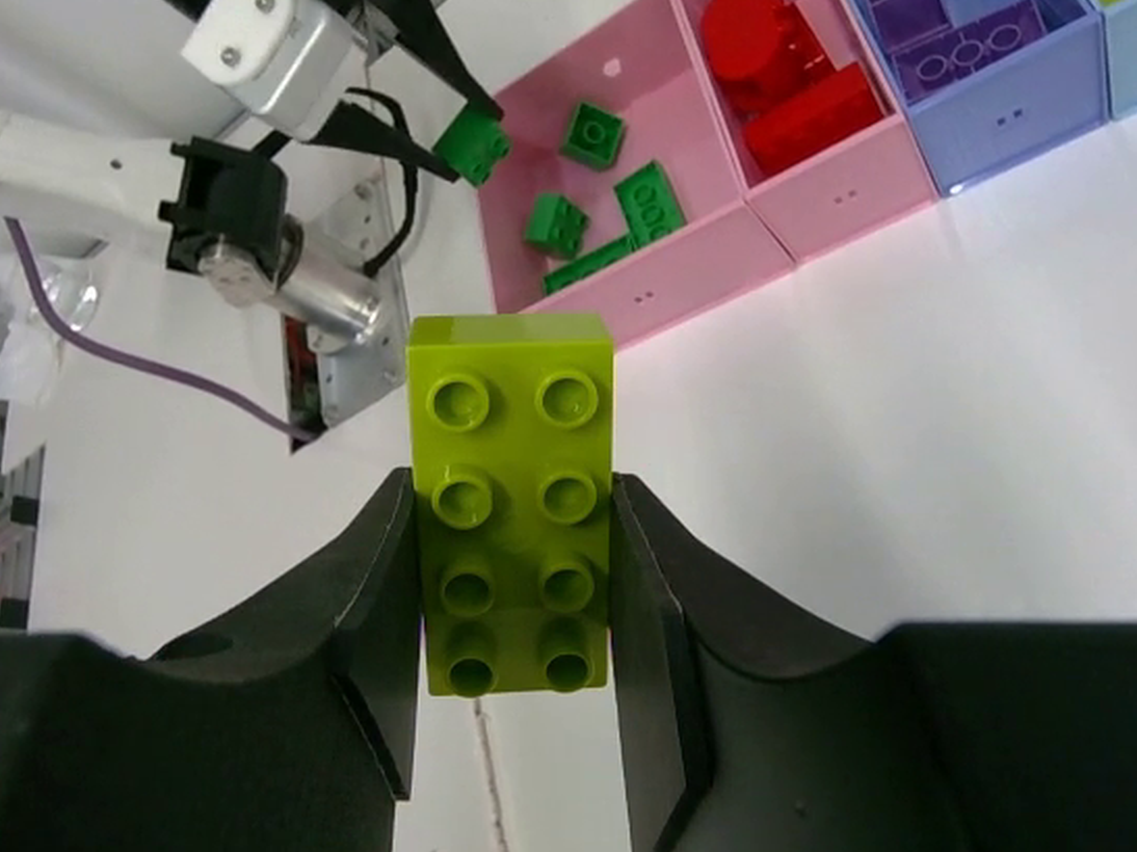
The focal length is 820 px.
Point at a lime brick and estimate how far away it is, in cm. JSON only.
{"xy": [510, 393], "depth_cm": 12.5}
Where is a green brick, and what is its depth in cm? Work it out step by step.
Location: (593, 140)
Opposite edges: (568, 126), (620, 147)
Size in pixels = sqrt((620 - 568)^2 + (147 - 126)^2) = 56 px
True size ≈ 3.6 cm
Depth = focal length * true size / size in pixels = 820 * 3.6 / 56 = 52.7 cm
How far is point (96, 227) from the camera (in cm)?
48.9
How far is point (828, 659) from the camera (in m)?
0.065
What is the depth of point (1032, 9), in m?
0.377
